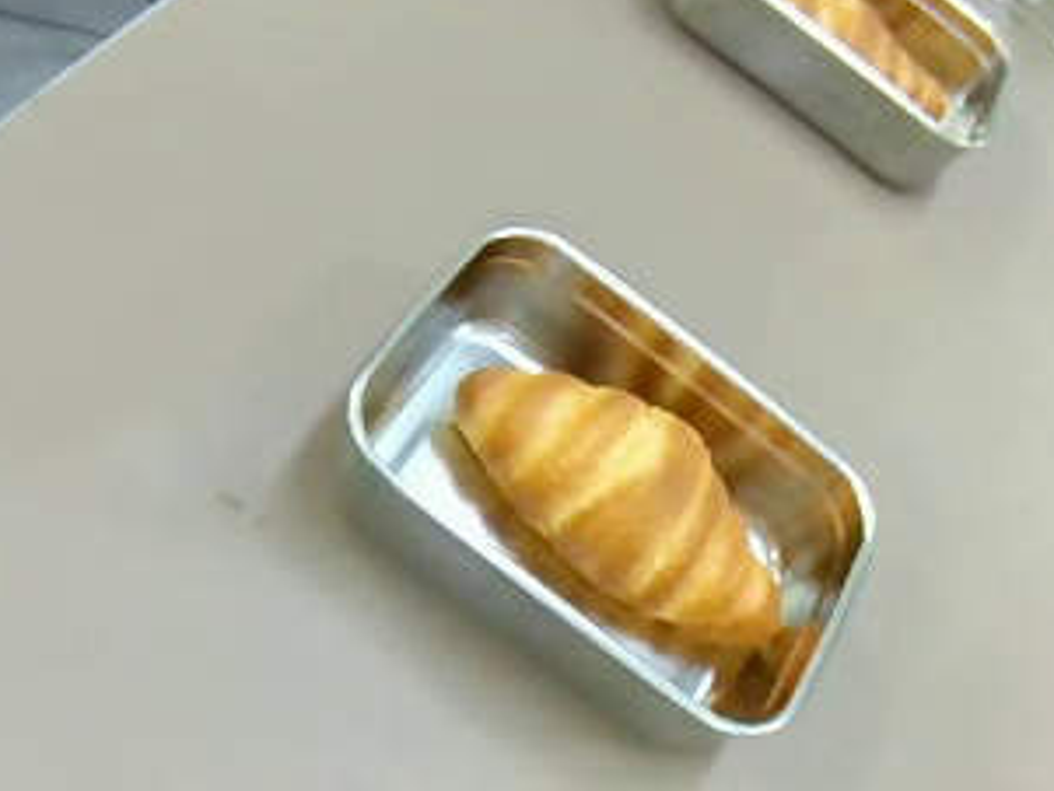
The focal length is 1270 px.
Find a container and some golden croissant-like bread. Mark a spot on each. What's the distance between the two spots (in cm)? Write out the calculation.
Container: pixel (534, 306), depth: about 46.6 cm
Golden croissant-like bread: pixel (590, 463), depth: about 44.1 cm
Offset across the image: about 6.3 cm
Depth offset = 46.6 - 44.1 = 2.5 cm
Straight-line distance = sqrt(offset across the image^2 + depth offset^2) = sqrt(6.3^2 + 2.5^2) = 6.8 cm
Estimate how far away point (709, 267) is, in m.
0.546
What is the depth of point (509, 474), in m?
0.447
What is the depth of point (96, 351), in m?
0.445
